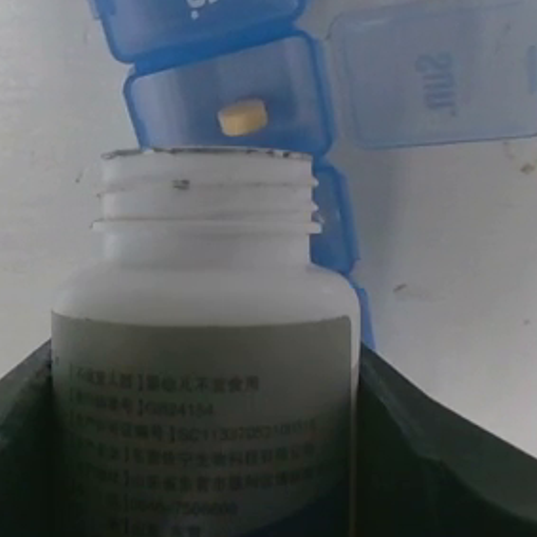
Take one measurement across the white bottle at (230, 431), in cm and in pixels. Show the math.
Physical size: about 4.4 cm
Edges: (59, 431), (351, 431)
Apparent size = 351 - 59 = 292 px
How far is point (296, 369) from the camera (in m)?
0.103
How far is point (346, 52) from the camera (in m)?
0.139
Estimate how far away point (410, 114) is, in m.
0.141
